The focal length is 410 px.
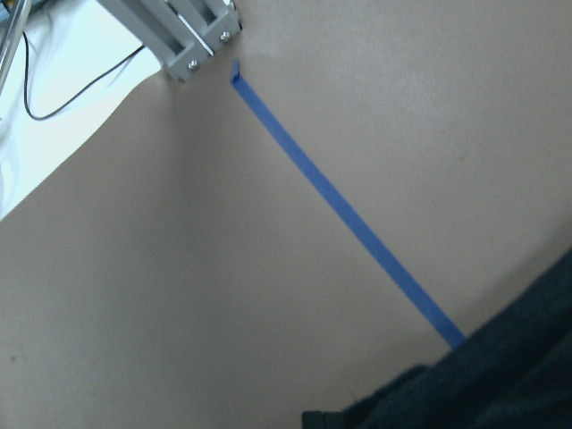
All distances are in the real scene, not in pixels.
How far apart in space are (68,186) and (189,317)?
0.16 m

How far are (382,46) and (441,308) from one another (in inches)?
6.81

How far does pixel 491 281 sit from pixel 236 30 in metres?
0.25

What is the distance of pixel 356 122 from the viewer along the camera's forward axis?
0.27 metres

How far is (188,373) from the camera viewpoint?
27.2cm

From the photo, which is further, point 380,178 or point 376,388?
point 380,178

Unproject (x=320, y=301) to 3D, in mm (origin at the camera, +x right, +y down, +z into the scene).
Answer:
(20, 54, 253)

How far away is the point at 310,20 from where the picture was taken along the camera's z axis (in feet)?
0.99

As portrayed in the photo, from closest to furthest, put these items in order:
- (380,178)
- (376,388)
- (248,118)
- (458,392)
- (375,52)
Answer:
1. (458,392)
2. (376,388)
3. (380,178)
4. (375,52)
5. (248,118)

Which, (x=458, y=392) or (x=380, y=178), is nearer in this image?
(x=458, y=392)

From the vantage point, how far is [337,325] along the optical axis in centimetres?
24.7

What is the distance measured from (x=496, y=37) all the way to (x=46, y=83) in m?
0.53

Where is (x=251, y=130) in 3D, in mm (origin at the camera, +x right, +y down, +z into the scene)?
(-26, -59, 298)

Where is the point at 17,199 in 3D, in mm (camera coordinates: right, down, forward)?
(-331, -16, 506)

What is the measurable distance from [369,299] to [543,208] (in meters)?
0.11

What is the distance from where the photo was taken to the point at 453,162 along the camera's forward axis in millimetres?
245

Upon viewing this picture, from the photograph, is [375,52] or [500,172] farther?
[375,52]

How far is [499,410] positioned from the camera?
7.62 inches

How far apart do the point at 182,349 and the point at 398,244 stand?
157 mm

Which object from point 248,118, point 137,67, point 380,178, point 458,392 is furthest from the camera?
point 137,67

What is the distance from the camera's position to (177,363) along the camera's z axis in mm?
276

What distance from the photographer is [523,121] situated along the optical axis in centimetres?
23.8

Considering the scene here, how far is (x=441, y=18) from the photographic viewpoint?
0.27m
